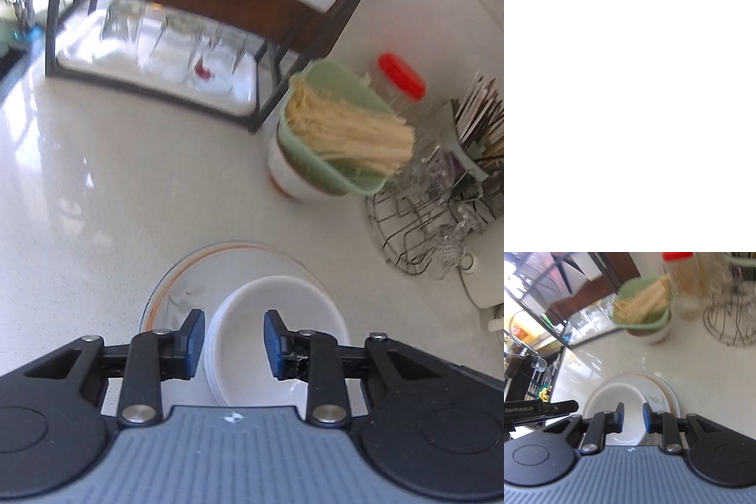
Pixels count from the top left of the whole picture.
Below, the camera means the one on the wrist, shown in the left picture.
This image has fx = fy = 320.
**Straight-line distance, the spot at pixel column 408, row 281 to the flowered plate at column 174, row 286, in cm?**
Around 37.6 centimeters

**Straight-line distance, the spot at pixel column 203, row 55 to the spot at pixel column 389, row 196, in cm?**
Around 37.1 centimeters

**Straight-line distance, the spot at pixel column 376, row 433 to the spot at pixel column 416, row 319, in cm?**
Around 45.8 centimeters

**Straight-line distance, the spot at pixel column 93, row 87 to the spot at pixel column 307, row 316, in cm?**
Around 35.7 centimeters

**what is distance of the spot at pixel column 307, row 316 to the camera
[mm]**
Around 268 millimeters

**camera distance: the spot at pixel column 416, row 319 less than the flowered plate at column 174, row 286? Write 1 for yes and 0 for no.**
0

